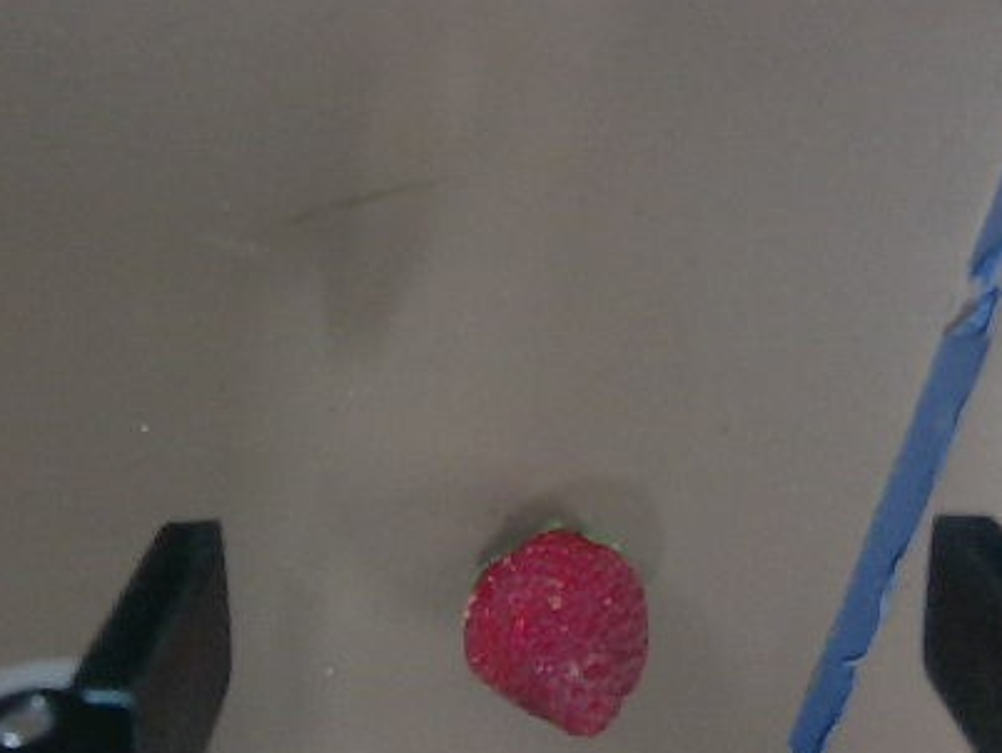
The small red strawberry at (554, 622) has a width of 31 mm.
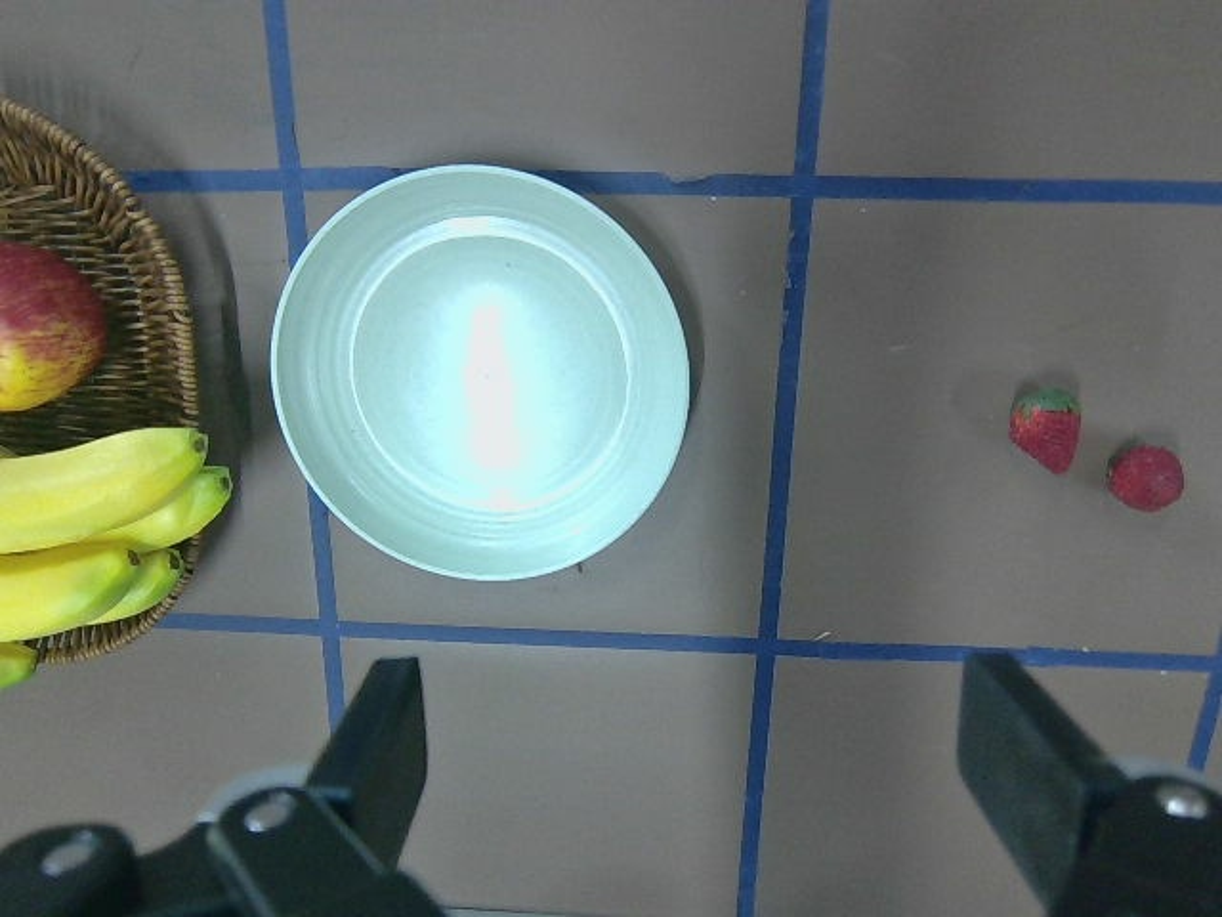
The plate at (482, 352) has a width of 196 mm.
